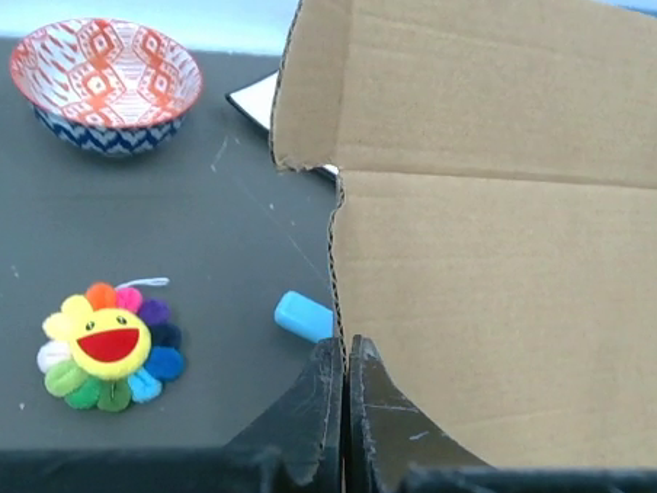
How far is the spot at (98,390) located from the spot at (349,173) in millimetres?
195
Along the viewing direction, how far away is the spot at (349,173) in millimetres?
170
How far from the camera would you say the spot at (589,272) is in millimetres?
195
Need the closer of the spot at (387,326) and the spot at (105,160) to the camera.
spot at (387,326)
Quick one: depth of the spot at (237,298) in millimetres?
358
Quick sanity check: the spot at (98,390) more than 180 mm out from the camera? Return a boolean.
true
